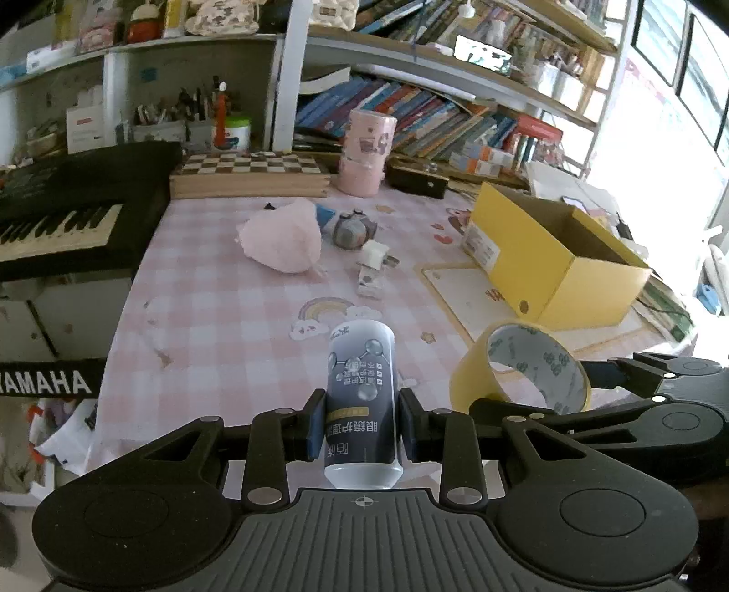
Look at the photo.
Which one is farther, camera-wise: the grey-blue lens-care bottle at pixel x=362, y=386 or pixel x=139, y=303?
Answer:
pixel x=139, y=303
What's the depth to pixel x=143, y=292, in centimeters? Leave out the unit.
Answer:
32.4
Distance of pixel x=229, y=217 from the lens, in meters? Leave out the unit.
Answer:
0.481
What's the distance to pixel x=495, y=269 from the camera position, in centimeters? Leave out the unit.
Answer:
46.5
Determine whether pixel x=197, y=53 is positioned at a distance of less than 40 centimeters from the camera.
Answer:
No
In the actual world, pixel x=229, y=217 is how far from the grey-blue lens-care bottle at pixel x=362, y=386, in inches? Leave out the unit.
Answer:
17.4
